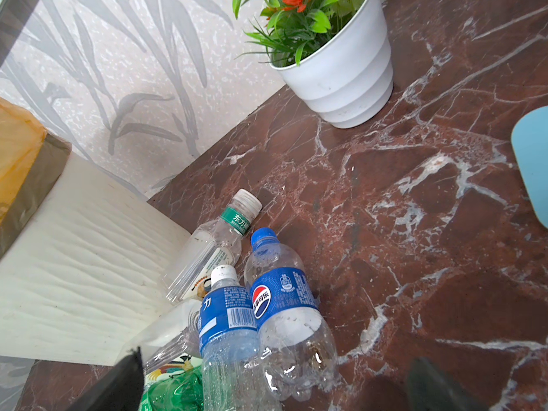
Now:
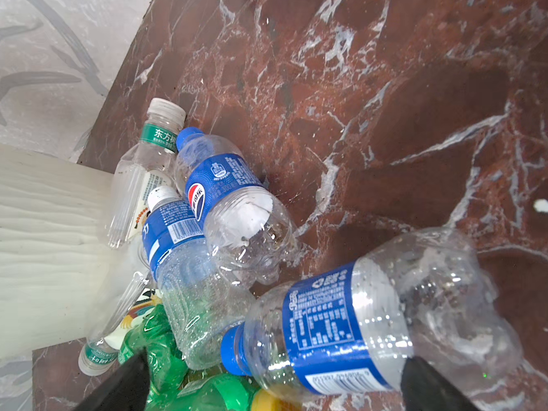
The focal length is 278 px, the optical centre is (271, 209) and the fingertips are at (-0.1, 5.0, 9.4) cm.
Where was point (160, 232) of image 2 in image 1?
[219, 311]
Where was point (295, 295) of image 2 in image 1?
out of view
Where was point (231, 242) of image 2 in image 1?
[282, 353]
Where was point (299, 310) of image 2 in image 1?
out of view
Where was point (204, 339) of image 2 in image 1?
out of view
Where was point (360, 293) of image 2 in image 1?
out of view
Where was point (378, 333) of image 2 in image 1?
out of view
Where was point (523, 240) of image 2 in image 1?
out of view
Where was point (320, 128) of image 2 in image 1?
[378, 277]
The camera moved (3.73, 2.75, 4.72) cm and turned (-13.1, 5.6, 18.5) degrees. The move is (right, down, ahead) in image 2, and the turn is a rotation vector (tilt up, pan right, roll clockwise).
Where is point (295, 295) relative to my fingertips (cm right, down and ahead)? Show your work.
Match in image 1: out of view, so can't triangulate
Depth by eye ≈ 14.7 cm
Right of the camera ≈ 1.3 cm
Down from the camera ≈ 4.2 cm
Offset = (right, down, depth) − fingertips = (1.3, 4.2, 14.7) − (-0.1, 5.0, 9.4) = (1.4, -0.8, 5.3) cm
Is that point where the fingertips would close? no
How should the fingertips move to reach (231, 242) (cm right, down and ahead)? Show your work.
Match in image 1: (282, 353)
Lens distortion: small
Without the rotation = (282, 353) rotated by (13.1, -5.6, -18.5) degrees = (287, 275)
Shift in x = 287 − 231 = 56 px
Pixels from centre = 287 − 271 = 16 px
Depth = (focal length × move right − pixels from centre × move ahead) ÷ shift = (278 × 3.73 − 16 × 4.72) ÷ 56 = (1036.94 − 75.52) ÷ 56 = 961.42 ÷ 56 = 17.2 cm
Right of the camera = (x − centre x) × depth ÷ focal length = (231 − 271) × 17.2 ÷ 278 = -2.5 cm
Down from the camera = (y − centre y) × depth ÷ focal length = (242 − 209) × 17.2 ÷ 278 = 2.0 cm
Offset = (right, down, depth) − fingertips = (-2.5, 2.0, 17.2) − (-0.1, 5.0, 9.4) = (-2.4, -3.0, 7.8) cm
Is that point where the fingertips would close? no
